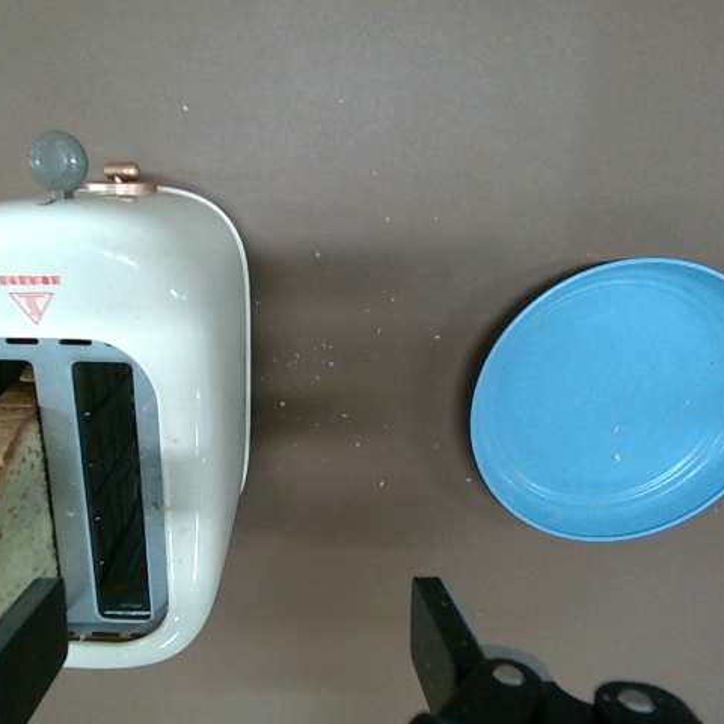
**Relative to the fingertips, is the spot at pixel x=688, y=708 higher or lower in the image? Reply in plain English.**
The spot at pixel x=688, y=708 is lower in the image.

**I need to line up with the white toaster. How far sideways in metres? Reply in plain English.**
Should be 0.033 meters to the left.

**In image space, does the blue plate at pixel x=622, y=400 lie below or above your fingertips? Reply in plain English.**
In the picture, the blue plate at pixel x=622, y=400 is above the fingertips.

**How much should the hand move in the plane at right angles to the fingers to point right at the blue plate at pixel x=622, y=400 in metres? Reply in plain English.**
The move is 0.245 meters to the right and 0.020 meters up.

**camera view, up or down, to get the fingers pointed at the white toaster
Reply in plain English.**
It's up.

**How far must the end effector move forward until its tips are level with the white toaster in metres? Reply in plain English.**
Roughly 0.073 meters.

